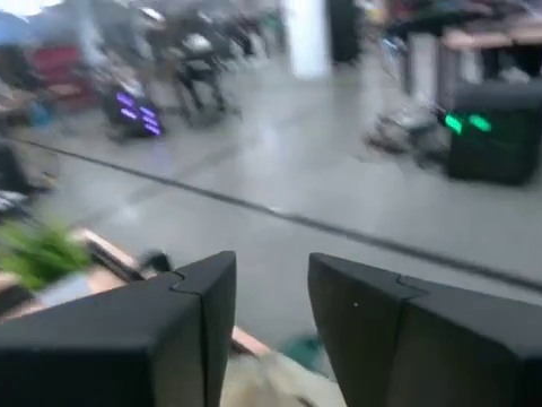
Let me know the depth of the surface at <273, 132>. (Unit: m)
roughly 3.963 m
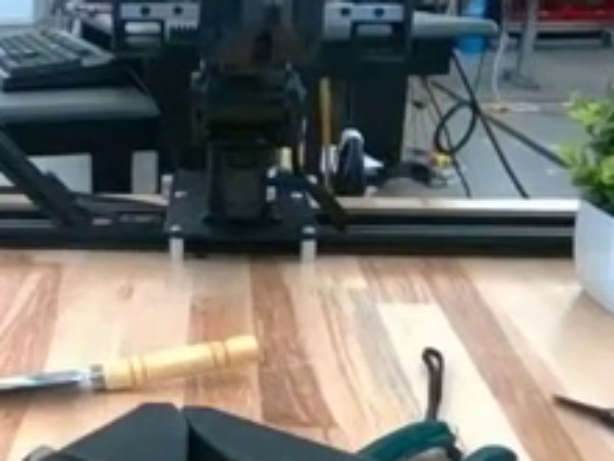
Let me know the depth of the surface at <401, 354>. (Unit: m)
roughly 0.591 m
